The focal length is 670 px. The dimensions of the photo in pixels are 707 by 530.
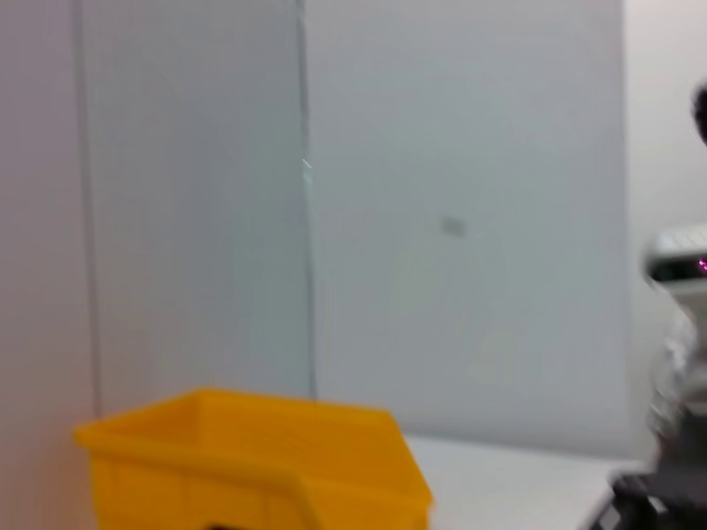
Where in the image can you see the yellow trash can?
(255, 465)

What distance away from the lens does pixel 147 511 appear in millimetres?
461

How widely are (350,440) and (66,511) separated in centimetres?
22.2

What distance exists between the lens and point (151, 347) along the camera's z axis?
0.601 metres

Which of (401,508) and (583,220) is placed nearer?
(401,508)

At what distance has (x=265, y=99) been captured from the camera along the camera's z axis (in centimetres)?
78.6

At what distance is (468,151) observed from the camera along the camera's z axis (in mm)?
859

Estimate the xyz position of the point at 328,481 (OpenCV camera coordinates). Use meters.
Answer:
(-0.014, 0.171, 0.538)

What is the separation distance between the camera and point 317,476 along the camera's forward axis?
54.3cm

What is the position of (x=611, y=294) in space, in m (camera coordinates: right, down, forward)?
(0.316, 0.032, 0.809)

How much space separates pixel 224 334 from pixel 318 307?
0.243 metres

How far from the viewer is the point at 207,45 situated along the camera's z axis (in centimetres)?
67.7

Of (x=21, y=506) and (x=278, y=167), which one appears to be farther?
(x=278, y=167)

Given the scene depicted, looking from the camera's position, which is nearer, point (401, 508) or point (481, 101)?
point (401, 508)

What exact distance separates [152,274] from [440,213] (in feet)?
1.340

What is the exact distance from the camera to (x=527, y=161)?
836 millimetres

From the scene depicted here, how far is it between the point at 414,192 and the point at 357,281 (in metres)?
0.143

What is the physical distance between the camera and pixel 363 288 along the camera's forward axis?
915 millimetres
